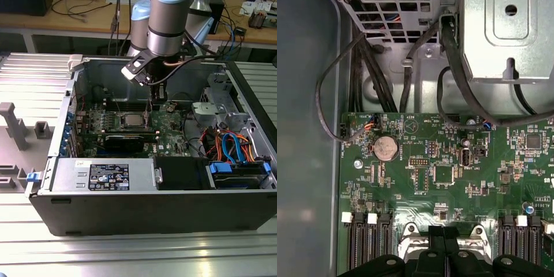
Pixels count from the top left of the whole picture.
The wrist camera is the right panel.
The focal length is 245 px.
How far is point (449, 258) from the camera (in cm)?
10.7
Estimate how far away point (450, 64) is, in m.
0.135
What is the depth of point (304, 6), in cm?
15.4
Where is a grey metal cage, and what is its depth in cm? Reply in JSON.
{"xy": [511, 30], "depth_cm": 12.4}
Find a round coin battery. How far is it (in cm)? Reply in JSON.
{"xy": [386, 147], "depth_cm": 20.1}
